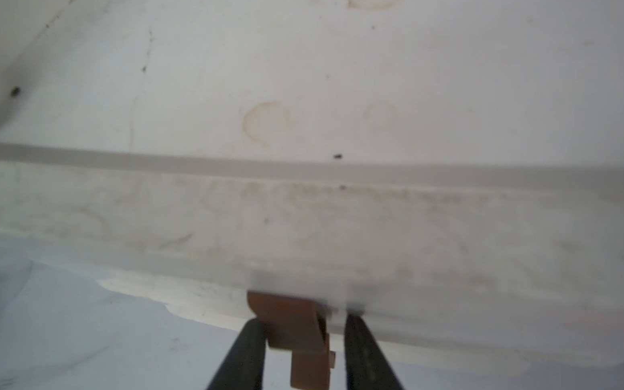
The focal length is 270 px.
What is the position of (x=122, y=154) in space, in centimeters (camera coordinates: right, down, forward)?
(-5.2, -1.0, 7.1)

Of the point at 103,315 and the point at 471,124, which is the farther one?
the point at 103,315

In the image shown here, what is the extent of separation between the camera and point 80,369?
280 millimetres

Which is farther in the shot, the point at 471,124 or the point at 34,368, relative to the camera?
the point at 34,368

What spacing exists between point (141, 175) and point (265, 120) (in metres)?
0.03

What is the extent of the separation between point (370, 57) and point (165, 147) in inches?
2.41

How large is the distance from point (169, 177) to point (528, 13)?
0.11 metres

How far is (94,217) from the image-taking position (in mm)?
66

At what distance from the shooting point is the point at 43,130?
7.7 centimetres

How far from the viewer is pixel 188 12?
0.10 m

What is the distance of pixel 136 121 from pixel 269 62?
42mm

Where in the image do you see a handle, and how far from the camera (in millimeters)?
(284, 312), 85 millimeters

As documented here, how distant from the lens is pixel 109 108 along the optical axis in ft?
0.26

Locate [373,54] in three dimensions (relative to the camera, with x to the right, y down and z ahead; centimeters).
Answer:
(1.8, -3.8, 7.6)

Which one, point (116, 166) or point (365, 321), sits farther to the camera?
point (365, 321)

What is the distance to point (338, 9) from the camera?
8.7cm

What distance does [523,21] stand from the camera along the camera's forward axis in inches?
2.89

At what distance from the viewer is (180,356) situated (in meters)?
0.27
